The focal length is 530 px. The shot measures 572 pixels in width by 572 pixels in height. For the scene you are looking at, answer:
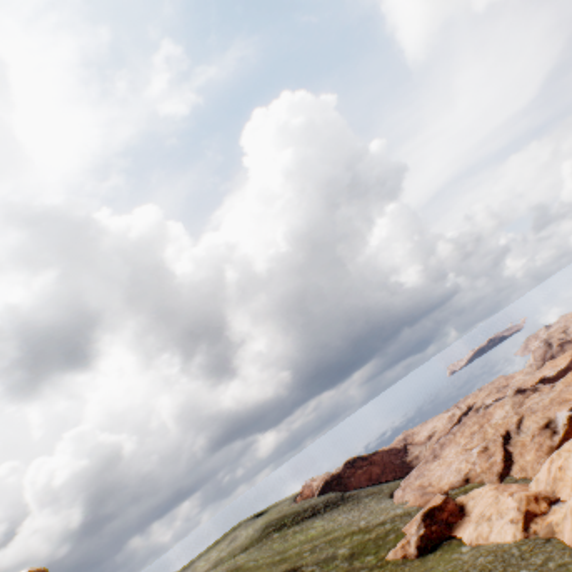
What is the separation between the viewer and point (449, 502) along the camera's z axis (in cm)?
5689

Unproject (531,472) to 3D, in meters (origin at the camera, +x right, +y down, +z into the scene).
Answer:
(30.07, 22.95, 61.15)

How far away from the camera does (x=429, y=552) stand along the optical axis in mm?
48209

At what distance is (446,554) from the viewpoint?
45.9 m

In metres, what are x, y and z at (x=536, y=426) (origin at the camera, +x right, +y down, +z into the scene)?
(32.85, 18.49, 65.73)

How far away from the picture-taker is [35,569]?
57.8m

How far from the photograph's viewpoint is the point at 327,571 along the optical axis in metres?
51.7

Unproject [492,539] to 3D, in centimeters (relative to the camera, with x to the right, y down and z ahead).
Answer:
(1830, 2240, 4407)

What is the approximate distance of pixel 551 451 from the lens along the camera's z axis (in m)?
60.6

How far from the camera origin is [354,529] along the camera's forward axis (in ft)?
217

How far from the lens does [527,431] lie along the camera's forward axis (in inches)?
2772

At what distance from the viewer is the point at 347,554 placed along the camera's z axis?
55179 millimetres
